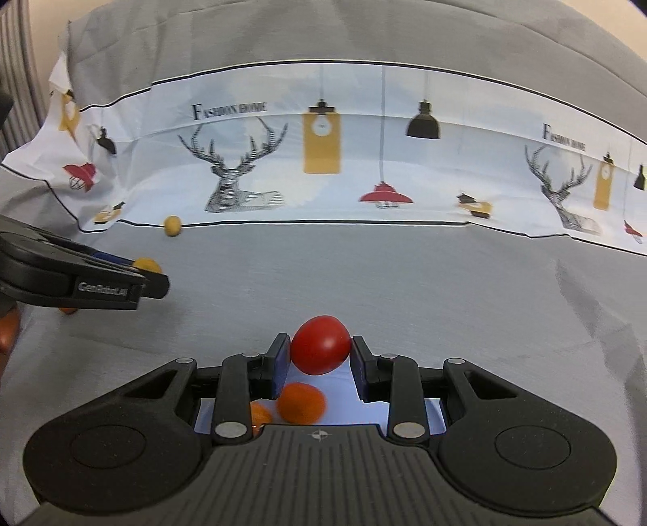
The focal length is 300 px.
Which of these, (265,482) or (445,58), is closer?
(265,482)

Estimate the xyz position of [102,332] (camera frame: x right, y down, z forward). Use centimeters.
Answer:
(-25.5, 7.1, 27.9)

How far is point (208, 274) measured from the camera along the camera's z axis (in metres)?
0.34

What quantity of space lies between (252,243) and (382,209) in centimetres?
18.2

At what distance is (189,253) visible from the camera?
36.7 centimetres

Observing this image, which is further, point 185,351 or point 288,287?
point 288,287

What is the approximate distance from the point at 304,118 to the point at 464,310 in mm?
371

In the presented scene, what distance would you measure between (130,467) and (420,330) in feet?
0.94

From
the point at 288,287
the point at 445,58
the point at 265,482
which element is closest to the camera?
the point at 265,482

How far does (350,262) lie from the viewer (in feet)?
1.16

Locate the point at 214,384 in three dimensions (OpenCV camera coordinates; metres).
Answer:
(-0.033, 0.035, 0.085)

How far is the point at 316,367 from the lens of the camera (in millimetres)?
132

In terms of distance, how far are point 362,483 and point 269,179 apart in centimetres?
47.8

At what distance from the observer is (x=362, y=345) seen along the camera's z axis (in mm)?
125

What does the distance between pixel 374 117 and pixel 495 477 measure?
491 mm

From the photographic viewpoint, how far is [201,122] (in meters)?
0.44

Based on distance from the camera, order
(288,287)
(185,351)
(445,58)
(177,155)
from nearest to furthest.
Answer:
(185,351), (288,287), (445,58), (177,155)

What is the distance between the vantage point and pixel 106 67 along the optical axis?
363 mm

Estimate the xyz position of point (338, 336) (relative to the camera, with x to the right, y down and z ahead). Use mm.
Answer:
(8, 29, 134)

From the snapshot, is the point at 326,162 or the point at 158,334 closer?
the point at 158,334

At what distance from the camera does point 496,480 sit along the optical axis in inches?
1.50

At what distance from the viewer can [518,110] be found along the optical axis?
0.39 meters

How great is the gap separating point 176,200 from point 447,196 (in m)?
0.44
